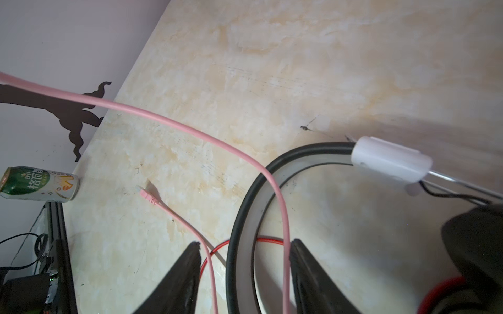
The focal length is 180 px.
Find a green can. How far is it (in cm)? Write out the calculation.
Position in the image: (34, 177)
Endpoints: (38, 200), (40, 169)
Apparent span = sqrt((40 - 38)^2 + (200 - 169)^2) = 31 px
Real span ≈ 6.5 cm
Depth = focal length * real span / apparent span = 180 * 6.5 / 31 = 37.7 cm
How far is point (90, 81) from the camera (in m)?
0.505
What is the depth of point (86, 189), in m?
0.419
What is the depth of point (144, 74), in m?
0.442
